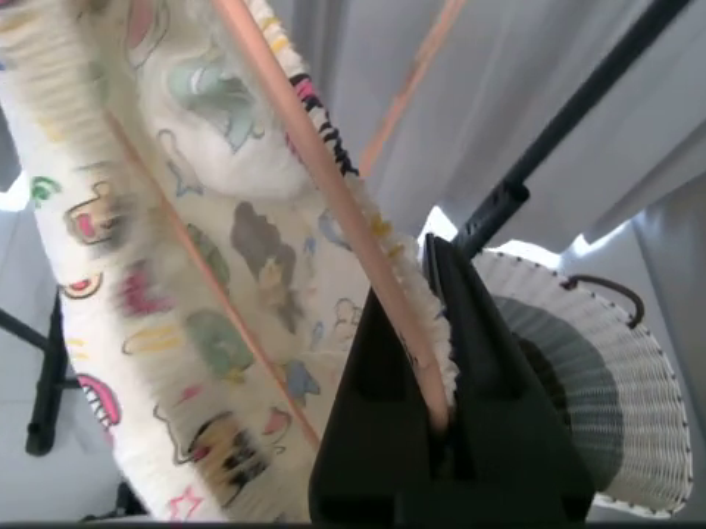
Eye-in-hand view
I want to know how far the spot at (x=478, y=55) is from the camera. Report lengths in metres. 0.753 m
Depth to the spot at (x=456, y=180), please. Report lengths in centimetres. 104.9 cm
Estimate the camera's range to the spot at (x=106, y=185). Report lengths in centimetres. 26.4 cm
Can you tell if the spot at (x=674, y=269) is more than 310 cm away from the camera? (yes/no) No
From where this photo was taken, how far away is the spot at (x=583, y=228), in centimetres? 119.7 cm
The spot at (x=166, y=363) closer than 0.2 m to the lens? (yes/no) No
